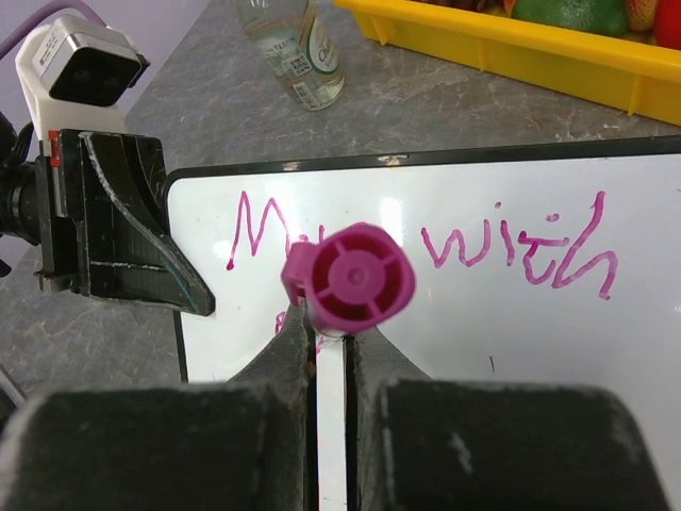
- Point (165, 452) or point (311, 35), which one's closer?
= point (165, 452)
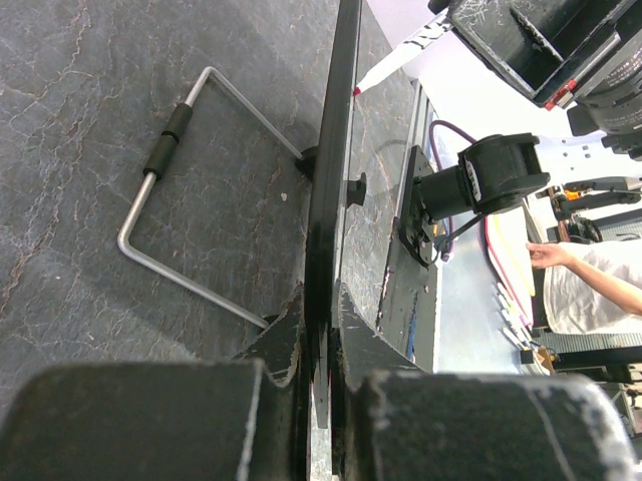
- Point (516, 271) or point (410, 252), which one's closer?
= point (410, 252)
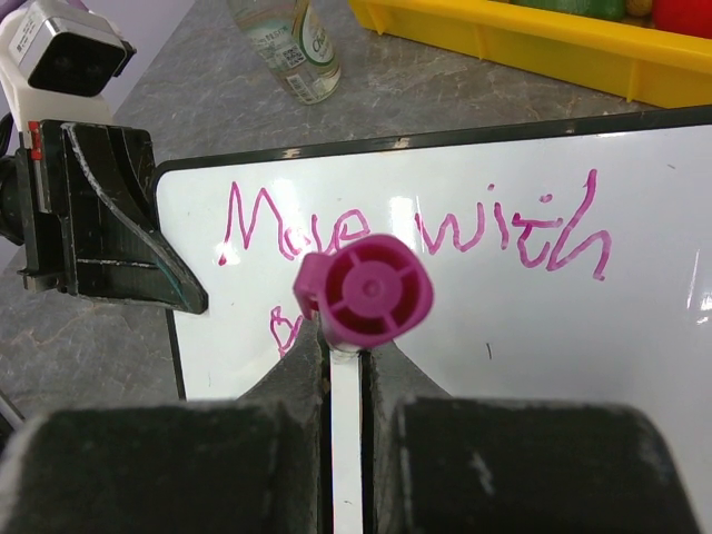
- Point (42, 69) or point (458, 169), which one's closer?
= point (458, 169)
